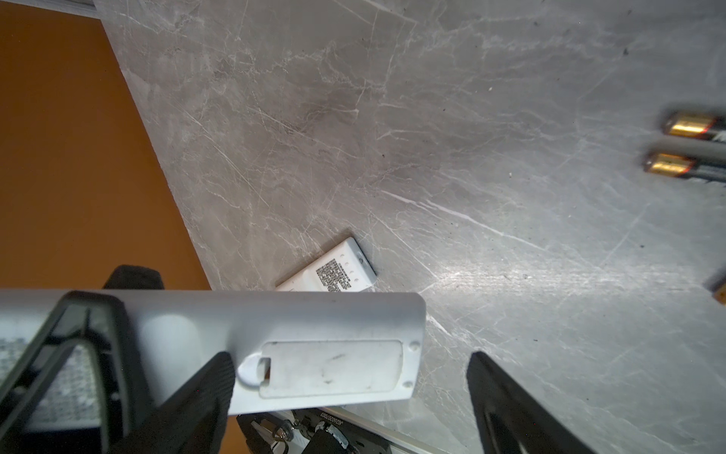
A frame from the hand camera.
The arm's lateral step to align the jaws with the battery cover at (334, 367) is 0.8 cm left.
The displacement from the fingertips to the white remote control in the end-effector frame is 3.0 cm left, 0.8 cm up and 1.1 cm forward.
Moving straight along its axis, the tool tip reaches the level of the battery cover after 0.8 cm.
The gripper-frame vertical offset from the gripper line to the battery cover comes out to 1.2 cm down.
